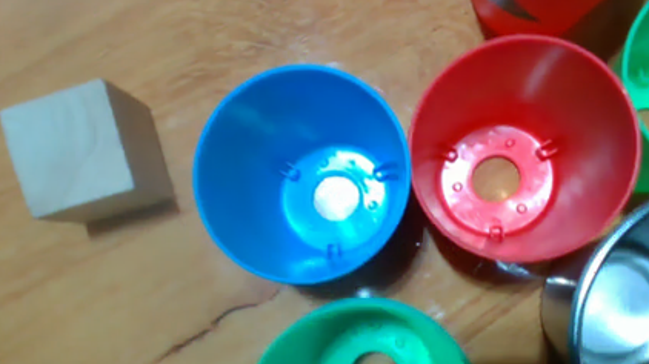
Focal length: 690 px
1. After releasing the blue cup, which way in the camera image should the wrist move to get to the small wooden cube near (82,138), right or left?
Left.
2. One person says the small wooden cube near (82,138) is left of the blue cup in the camera view; another says right. Which word did the correct person use: right or left?
Left.
